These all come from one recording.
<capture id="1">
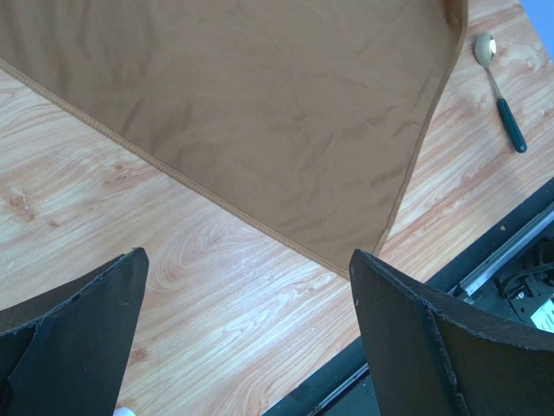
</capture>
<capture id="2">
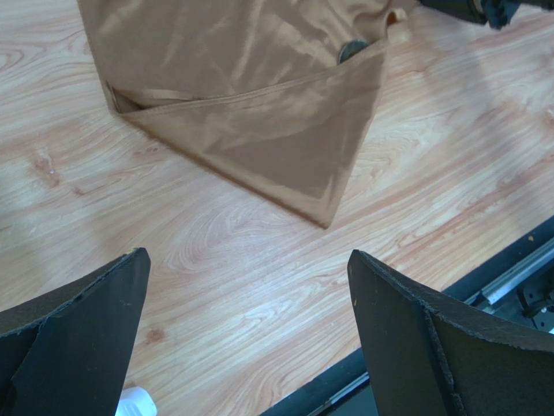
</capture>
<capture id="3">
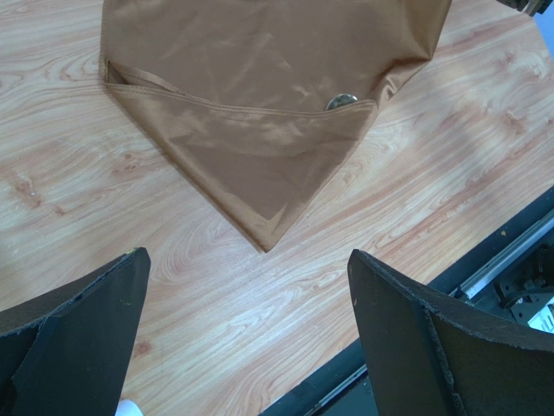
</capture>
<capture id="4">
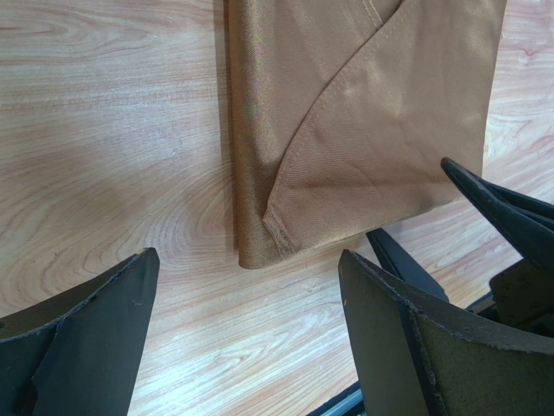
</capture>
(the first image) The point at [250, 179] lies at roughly 40.3 centimetres from the camera.
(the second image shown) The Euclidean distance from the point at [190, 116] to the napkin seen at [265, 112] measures 7.7 centimetres.
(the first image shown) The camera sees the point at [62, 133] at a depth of 33.9 centimetres.
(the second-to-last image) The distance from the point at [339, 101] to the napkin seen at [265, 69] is 9.9 centimetres.
